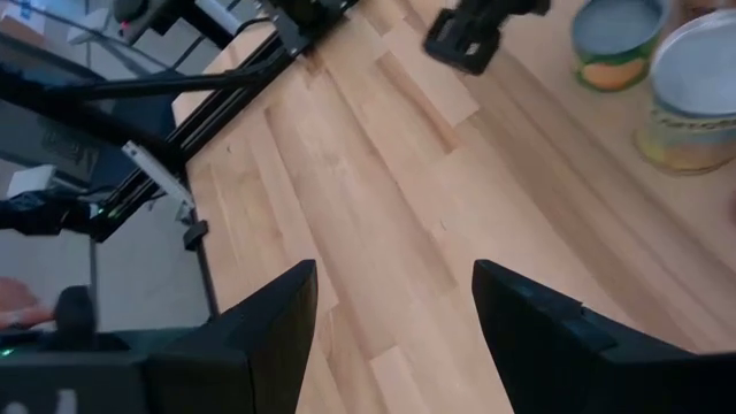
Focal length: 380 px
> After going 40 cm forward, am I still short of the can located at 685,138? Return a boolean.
false
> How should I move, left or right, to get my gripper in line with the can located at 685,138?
right
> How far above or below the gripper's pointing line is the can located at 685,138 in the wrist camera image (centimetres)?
up: 1.1
